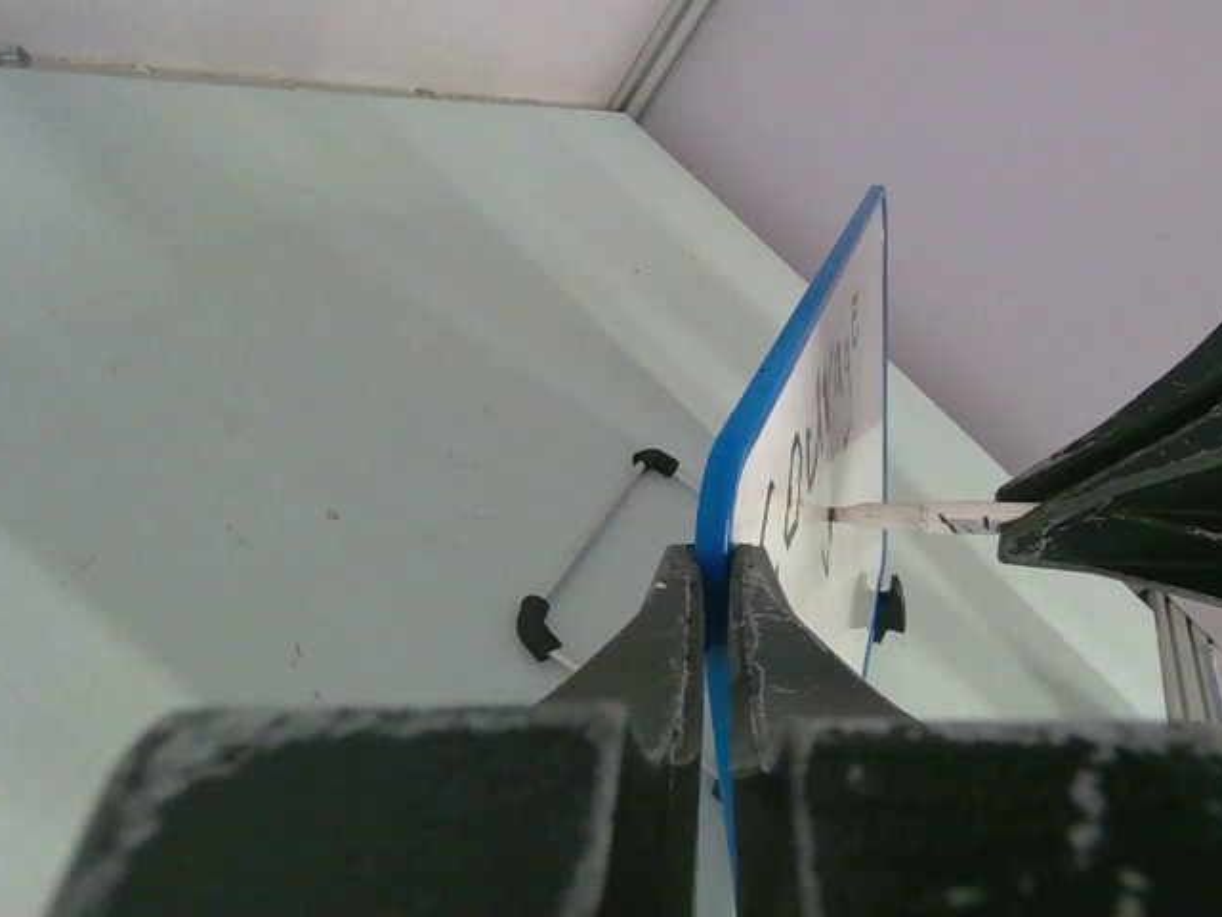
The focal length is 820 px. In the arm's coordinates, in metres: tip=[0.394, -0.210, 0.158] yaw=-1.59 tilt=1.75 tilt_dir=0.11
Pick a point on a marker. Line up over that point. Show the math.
Marker: pixel (972, 516)
Going straight down, the gripper lands at: (403, 907)
Gap right in the picture ≈ 0.095 m
Gap up in the picture ≈ 0.083 m
Picture right, in the arm's axes = (cos(yaw), sin(yaw)) = (cos(-1.59), sin(-1.59)) = (-0.019, -1.000)
Picture up, in the arm's axes = (-sin(yaw), cos(yaw)) = (1.000, -0.019)
Move = gap right × picture right + gap up × picture up = 0.095 × (-0.019, -1.000) + 0.083 × (1.000, -0.019) = (0.081, -0.097) m
Goal = tip + move = (0.394, -0.210) + (0.081, -0.097) = (0.475, -0.307) m
Length of the move = √(0.081² + (-0.097)²) = 0.126 m
Lined up already (within 0.02 m)? 0.126 ≥ 0.02, so no
